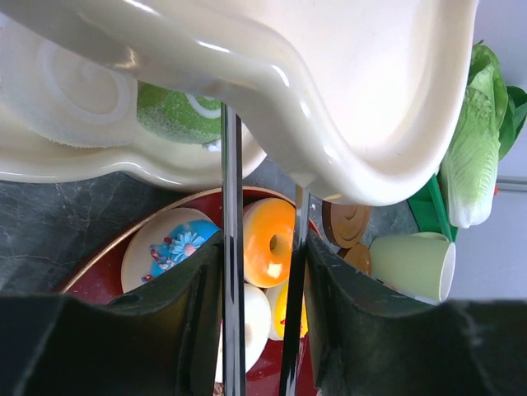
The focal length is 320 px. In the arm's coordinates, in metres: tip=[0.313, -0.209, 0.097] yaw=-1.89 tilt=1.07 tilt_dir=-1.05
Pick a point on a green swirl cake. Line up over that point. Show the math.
Green swirl cake: at (177, 111)
Where the gripper would land: (191, 225)
Error right in the picture ≈ -0.009 m
Error up in the picture ≈ 0.061 m
Picture right, in the arm's axes = (cos(yaw), sin(yaw)) = (cos(-1.89), sin(-1.89)) = (-0.314, -0.949)
Picture up, in the arm's axes = (-sin(yaw), cos(yaw)) = (0.949, -0.314)
Move = error right * picture right + error up * picture up = -0.009 * (-0.314, -0.949) + 0.061 * (0.949, -0.314) = (0.061, -0.011) m
New position = tip + move = (0.313, -0.209) + (0.061, -0.011) = (0.374, -0.220) m
Distance to move = sqrt(0.061^2 + (-0.011)^2) = 0.062 m
Lined up already (within 0.02 m)? 0.062 >= 0.02, so no
